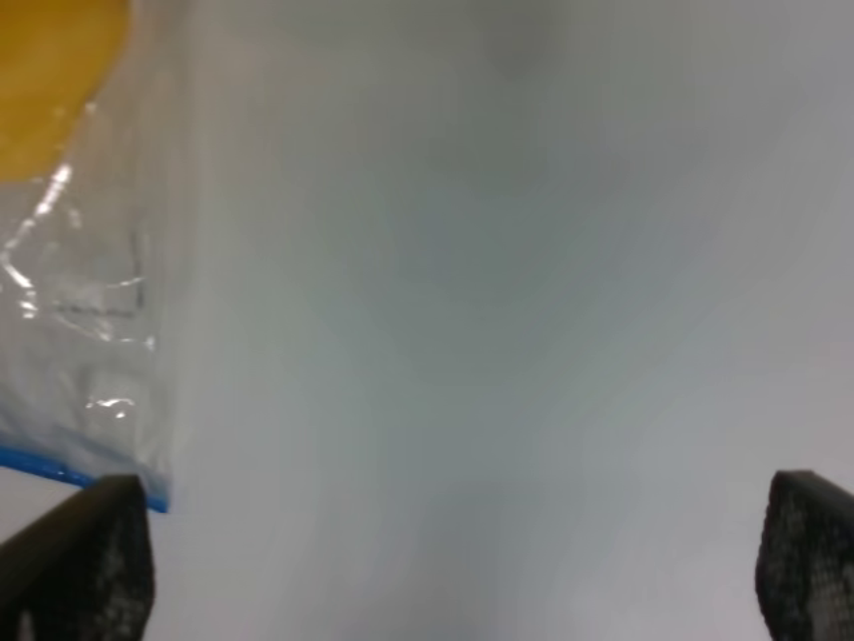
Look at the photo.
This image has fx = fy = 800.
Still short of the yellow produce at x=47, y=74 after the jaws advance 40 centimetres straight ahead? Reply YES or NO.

NO

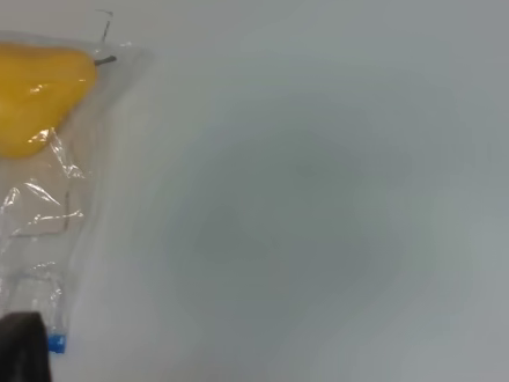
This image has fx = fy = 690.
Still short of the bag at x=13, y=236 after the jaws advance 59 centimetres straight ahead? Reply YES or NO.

NO

